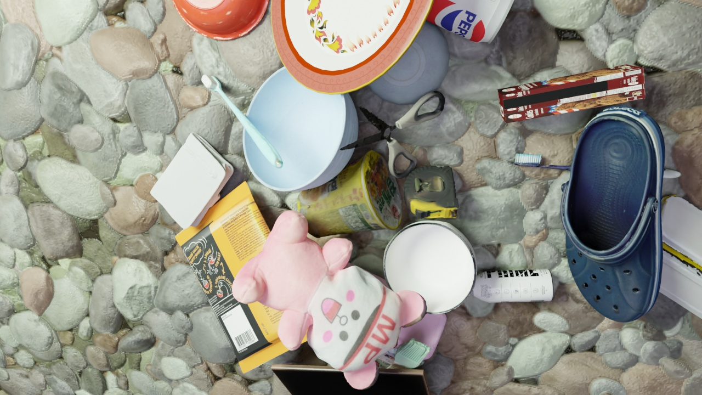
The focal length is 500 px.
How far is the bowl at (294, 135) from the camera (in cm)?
60.0
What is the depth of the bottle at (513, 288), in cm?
65.4
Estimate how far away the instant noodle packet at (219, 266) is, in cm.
68.4
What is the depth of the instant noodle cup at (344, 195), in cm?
62.8
